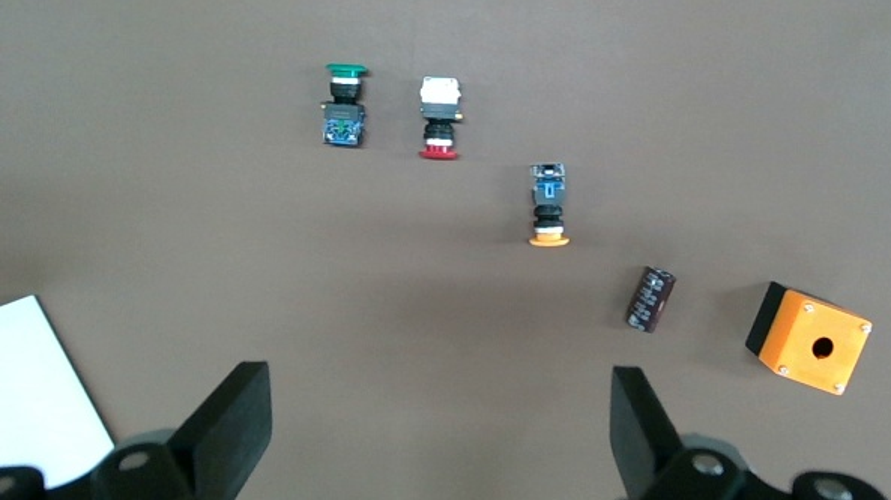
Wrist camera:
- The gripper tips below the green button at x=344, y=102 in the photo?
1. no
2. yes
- 2.
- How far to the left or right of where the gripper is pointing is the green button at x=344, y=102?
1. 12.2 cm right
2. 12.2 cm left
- 2.
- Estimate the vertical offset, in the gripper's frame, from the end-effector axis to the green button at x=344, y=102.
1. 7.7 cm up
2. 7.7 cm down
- 1.
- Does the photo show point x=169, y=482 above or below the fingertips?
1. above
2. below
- 2.
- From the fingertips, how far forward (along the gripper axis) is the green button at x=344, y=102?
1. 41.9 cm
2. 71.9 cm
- 1.
